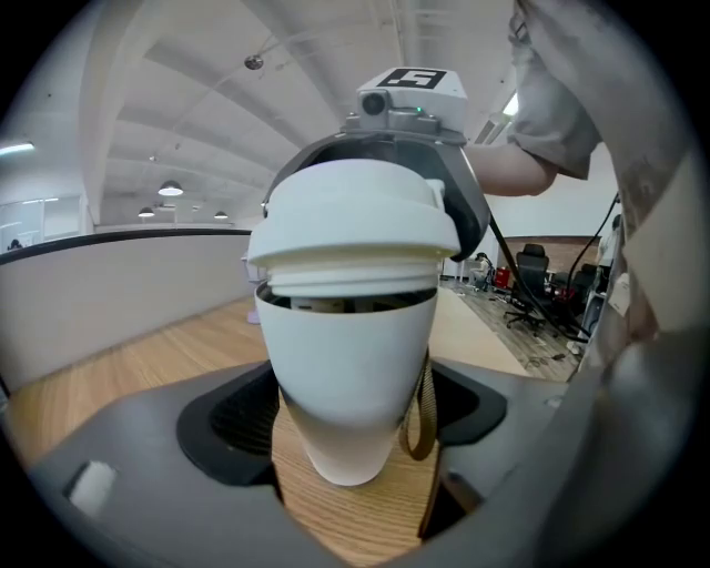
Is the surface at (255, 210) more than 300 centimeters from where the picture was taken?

Yes

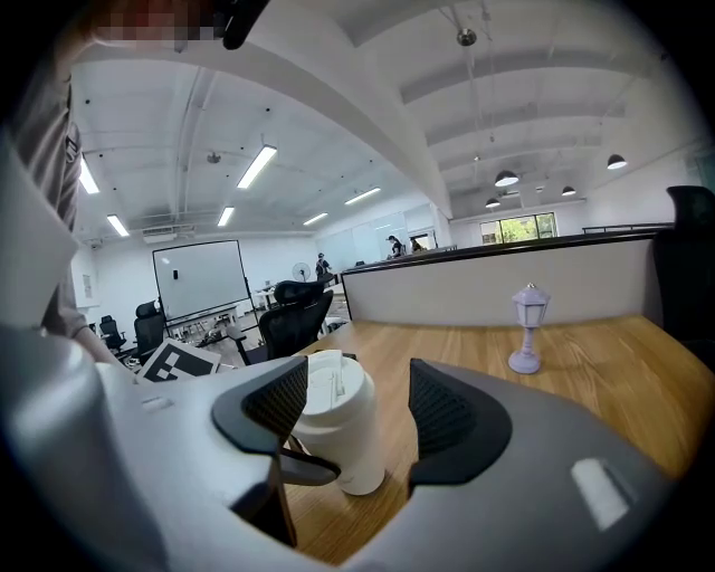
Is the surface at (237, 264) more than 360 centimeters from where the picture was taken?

No

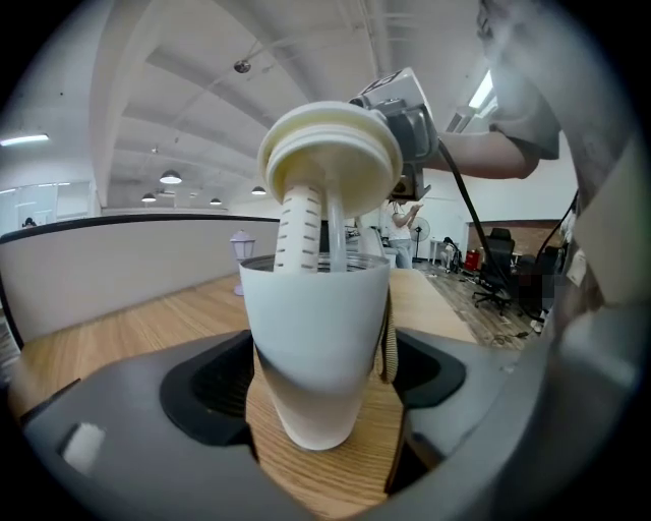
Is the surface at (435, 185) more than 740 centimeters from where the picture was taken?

No

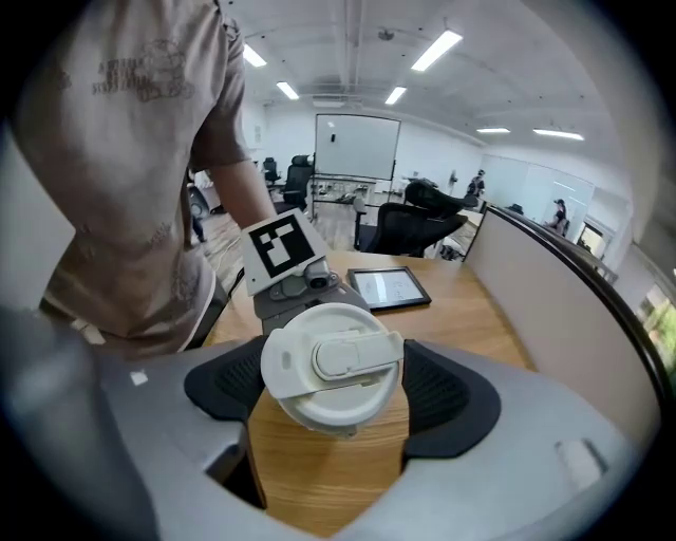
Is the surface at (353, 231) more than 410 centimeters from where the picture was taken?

No

